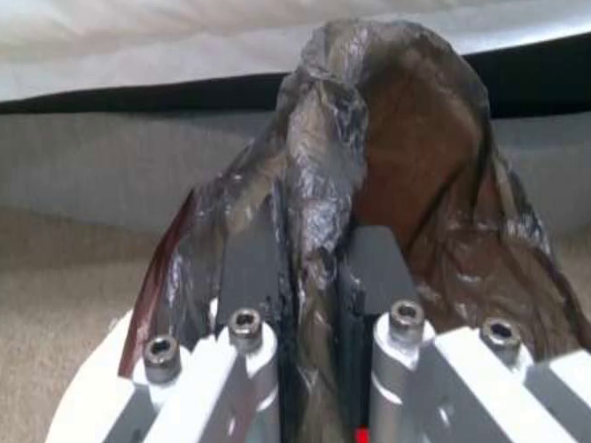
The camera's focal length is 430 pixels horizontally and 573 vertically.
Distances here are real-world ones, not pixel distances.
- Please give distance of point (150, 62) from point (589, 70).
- A string stretched from point (150, 62) to point (589, 70) would measure 0.525 m.
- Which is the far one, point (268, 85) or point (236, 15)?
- Of point (268, 85) and point (236, 15), the camera is farther from point (268, 85).
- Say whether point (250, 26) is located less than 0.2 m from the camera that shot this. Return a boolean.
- False
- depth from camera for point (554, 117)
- Point (554, 117) is at a depth of 0.612 m.
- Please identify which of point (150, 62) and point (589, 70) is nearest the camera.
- In this photo, of point (150, 62) and point (589, 70), the one closer to the camera is point (150, 62).
